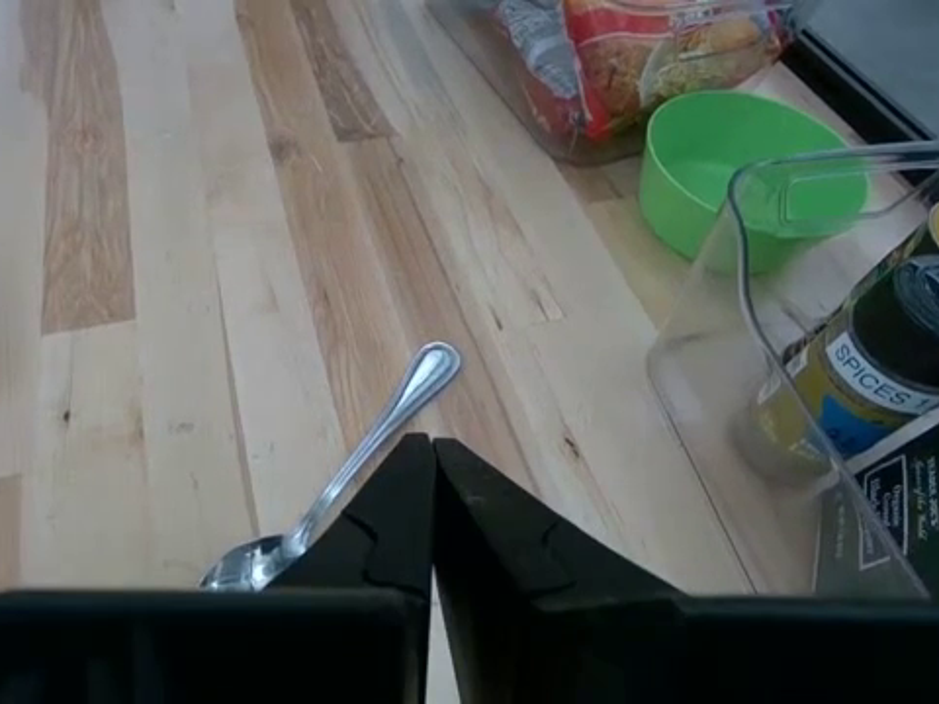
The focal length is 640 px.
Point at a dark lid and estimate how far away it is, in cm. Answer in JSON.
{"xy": [928, 309], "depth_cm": 20.9}
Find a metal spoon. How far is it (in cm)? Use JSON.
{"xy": [253, 564], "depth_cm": 23.9}
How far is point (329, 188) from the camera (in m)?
0.384
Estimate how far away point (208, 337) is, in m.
0.319
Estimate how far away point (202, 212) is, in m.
0.368
